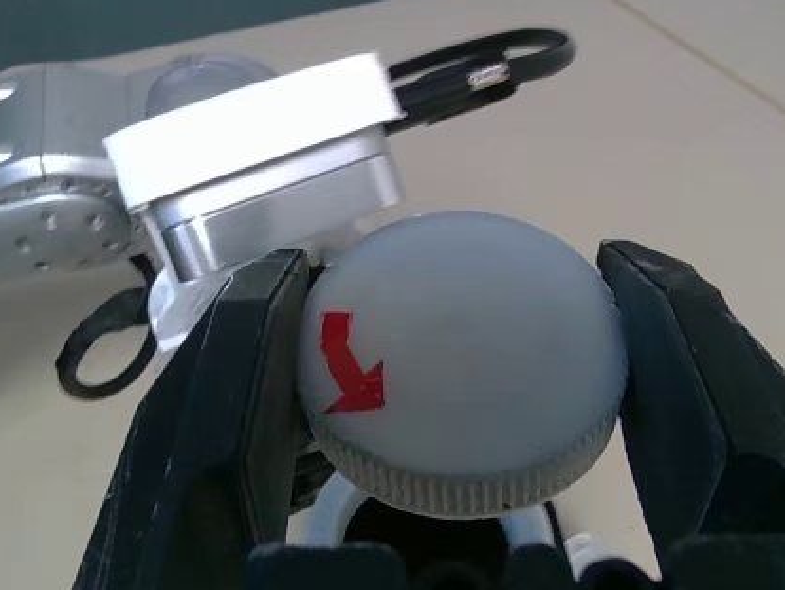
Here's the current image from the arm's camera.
From the image, the width of the medicine located at x=463, y=370 is estimated at 4.7 cm.
